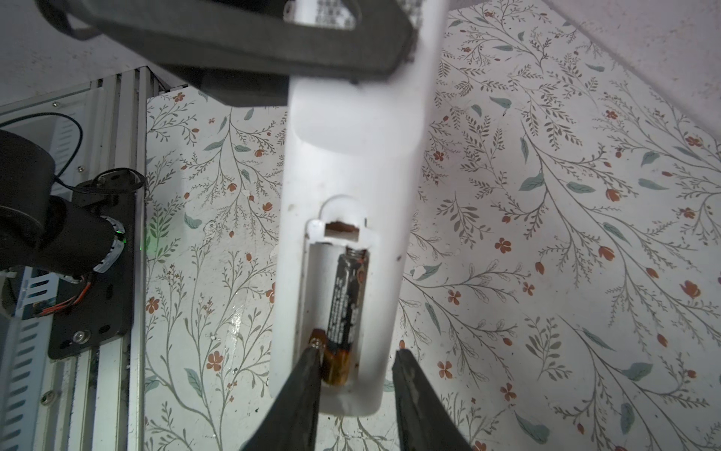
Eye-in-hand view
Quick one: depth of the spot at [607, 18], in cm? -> Somewhere near 41.4cm.
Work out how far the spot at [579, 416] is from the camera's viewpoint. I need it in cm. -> Depth: 21.0cm.
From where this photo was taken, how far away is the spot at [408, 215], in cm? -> Maybe 8.5cm.
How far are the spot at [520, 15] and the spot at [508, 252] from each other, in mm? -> Just about 429mm.
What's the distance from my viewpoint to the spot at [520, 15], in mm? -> Looks like 445mm.
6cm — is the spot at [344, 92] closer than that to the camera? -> Nope
